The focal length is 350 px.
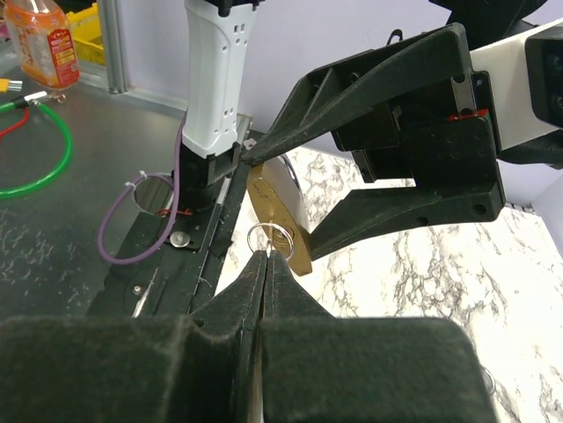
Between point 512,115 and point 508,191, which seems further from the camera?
point 508,191

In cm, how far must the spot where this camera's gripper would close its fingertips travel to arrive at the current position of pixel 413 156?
11.9

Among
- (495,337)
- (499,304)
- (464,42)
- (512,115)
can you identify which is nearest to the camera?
(464,42)

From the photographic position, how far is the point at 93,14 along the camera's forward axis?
5.384 ft

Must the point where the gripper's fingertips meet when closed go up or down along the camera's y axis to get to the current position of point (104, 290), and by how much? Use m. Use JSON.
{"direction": "down", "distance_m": 0.085}

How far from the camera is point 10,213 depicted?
50.6 cm

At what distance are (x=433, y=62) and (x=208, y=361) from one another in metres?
0.166

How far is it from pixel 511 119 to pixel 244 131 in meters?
0.644

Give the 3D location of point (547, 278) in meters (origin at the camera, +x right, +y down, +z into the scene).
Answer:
(0.540, 0.134, 0.699)

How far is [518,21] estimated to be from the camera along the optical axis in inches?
8.07

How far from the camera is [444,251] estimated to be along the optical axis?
0.677 m

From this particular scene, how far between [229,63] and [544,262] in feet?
2.485

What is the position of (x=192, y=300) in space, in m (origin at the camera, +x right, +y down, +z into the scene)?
(-0.131, 0.124, 0.495)

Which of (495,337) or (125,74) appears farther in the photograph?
(125,74)

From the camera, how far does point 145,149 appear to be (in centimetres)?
65.8

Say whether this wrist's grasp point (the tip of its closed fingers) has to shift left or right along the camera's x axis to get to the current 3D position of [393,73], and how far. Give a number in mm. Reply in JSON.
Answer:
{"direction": "right", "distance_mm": 60}

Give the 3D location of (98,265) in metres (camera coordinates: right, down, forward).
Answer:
(-0.263, 0.074, 0.489)

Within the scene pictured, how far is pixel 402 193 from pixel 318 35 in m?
0.534

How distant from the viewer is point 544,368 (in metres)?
0.559

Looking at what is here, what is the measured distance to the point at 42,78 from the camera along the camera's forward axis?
2.217 feet

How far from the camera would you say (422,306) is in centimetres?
58.1

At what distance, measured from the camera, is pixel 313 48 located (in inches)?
26.22

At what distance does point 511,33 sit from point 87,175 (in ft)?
1.991

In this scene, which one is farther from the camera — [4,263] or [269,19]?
[269,19]

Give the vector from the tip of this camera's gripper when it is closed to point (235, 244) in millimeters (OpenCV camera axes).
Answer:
(-74, 31, 420)

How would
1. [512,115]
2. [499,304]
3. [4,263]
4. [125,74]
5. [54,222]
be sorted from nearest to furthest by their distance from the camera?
[512,115], [4,263], [54,222], [499,304], [125,74]

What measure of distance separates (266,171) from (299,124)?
0.034 m
